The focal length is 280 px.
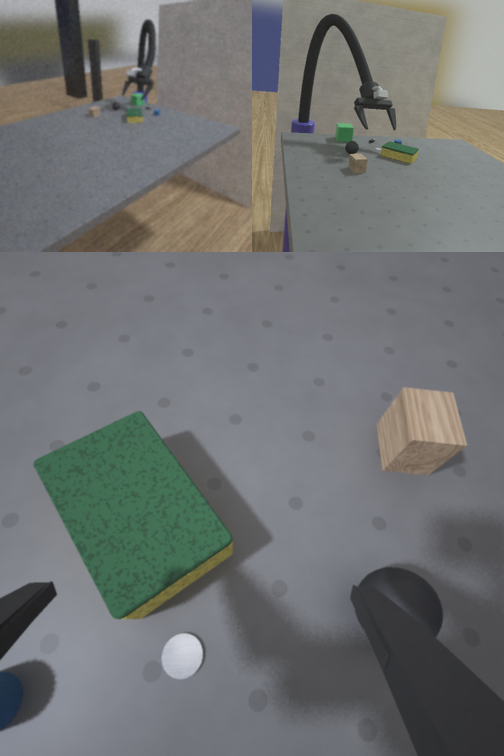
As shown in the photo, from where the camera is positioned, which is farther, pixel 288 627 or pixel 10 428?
pixel 10 428

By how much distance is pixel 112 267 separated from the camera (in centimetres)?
29.0

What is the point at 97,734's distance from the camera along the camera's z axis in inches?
5.54

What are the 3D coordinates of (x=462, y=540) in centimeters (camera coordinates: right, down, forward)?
(14.6, 2.5, 19.3)

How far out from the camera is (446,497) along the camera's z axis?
20.6 centimetres

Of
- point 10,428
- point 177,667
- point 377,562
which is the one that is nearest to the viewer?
point 177,667

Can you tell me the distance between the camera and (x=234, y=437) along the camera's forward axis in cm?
21.6

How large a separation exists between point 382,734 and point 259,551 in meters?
0.116

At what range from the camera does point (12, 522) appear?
0.591ft

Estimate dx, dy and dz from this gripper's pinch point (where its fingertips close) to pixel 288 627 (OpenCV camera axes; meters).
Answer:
(0.038, 0.044, 0.070)

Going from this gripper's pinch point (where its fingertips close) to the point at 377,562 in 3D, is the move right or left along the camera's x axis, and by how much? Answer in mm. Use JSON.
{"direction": "right", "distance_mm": 100}

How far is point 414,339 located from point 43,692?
15.62 inches

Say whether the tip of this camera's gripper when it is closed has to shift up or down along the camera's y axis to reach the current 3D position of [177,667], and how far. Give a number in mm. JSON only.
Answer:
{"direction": "down", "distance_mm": 60}

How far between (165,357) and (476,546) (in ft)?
0.935

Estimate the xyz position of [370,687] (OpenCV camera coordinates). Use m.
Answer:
(0.066, 0.103, 0.155)

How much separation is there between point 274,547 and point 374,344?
226mm

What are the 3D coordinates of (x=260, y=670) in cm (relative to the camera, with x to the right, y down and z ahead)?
(0.5, 9.3, 15.6)

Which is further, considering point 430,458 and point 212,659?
point 430,458

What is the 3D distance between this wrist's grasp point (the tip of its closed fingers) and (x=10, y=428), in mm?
216

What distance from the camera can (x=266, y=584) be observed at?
174 millimetres

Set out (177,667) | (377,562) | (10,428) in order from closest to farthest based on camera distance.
(177,667)
(377,562)
(10,428)

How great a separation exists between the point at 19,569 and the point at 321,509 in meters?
0.196

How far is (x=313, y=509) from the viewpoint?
19.6 cm

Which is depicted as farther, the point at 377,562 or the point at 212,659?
the point at 377,562

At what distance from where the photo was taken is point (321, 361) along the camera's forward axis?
254mm

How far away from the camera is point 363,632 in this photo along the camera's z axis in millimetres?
166

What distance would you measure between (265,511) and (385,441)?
10.7 cm
